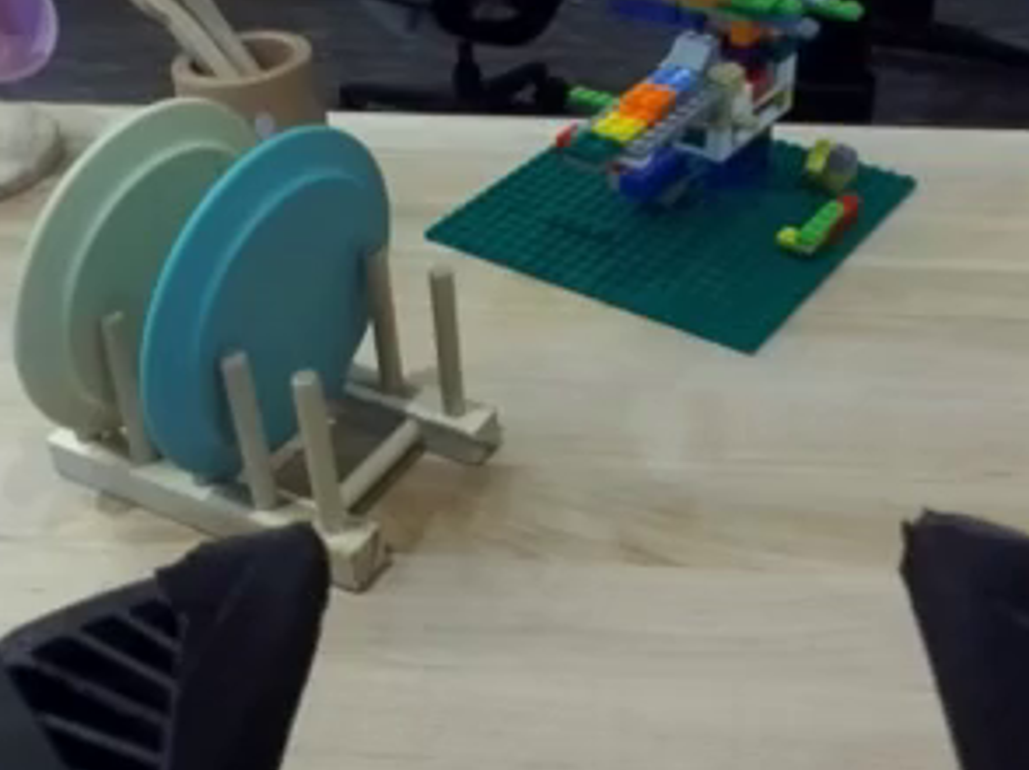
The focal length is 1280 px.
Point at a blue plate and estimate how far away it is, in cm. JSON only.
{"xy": [260, 288], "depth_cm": 36.9}
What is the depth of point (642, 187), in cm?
53.6
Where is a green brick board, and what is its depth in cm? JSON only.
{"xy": [687, 264], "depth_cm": 53.6}
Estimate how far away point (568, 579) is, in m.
0.399
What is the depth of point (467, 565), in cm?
40.3
